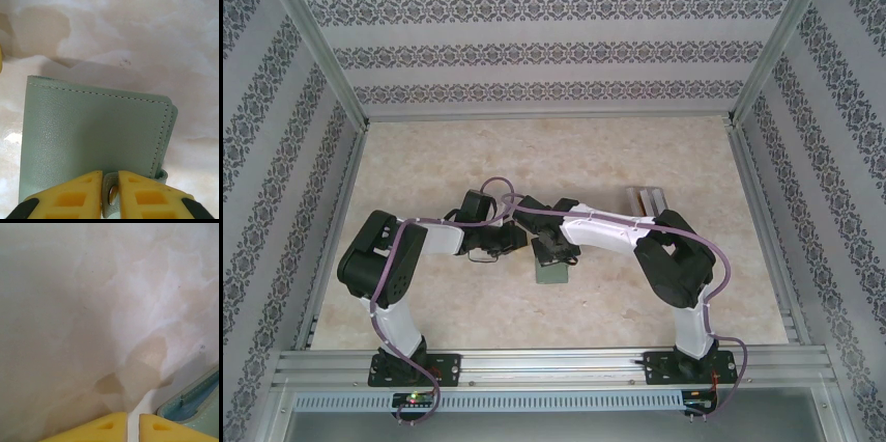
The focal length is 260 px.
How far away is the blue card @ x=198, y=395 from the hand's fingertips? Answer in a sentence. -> The blue card @ x=198, y=395 is 5.0 centimeters away.
